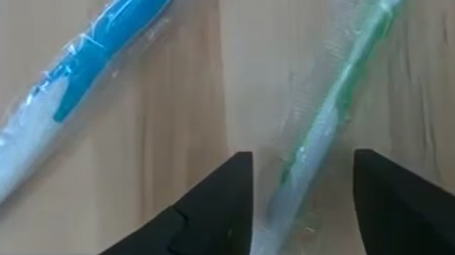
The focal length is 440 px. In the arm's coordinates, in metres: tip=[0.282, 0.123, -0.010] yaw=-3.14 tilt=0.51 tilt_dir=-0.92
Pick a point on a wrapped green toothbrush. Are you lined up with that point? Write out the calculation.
Wrapped green toothbrush: at (353, 74)
Going straight down, the gripper lands at: (311, 165)
Offset right in the picture ≈ 0.011 m
Offset up in the picture ≈ 0.023 m
Picture right, in the arm's axes = (cos(yaw), sin(yaw)) = (cos(-3.14), sin(-3.14)) = (-1.000, -0.002)
Picture up, in the arm's axes = (-sin(yaw), cos(yaw)) = (0.002, -1.000)
Move = offset right × picture right + offset up × picture up = 0.011 × (-1.000, -0.002) + 0.023 × (0.002, -1.000) = (-0.011, -0.023) m
Target = tip + move = (0.282, 0.123) + (-0.011, -0.023) = (0.271, 0.100) m
Length of the move = √((-0.011)² + (-0.023)²) = 0.025 m
Lined up (within 0.02 m)? 0.025 ≥ 0.02, so no
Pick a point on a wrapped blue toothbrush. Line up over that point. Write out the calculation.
Wrapped blue toothbrush: at (112, 27)
Going straight down, the gripper lands at: (311, 165)
Offset right in the picture ≈ -0.054 m
Offset up in the picture ≈ 0.037 m
Picture right, in the arm's axes = (cos(yaw), sin(yaw)) = (cos(-3.14), sin(-3.14)) = (-1.000, -0.002)
Picture up, in the arm's axes = (-sin(yaw), cos(yaw)) = (0.002, -1.000)
Move = offset right × picture right + offset up × picture up = -0.054 × (-1.000, -0.002) + 0.037 × (0.002, -1.000) = (0.054, -0.037) m
Target = tip + move = (0.282, 0.123) + (0.054, -0.037) = (0.336, 0.086) m
Length of the move = √(0.054² + (-0.037)²) = 0.065 m
Lined up already (within 0.02 m)? 0.065 ≥ 0.02, so no
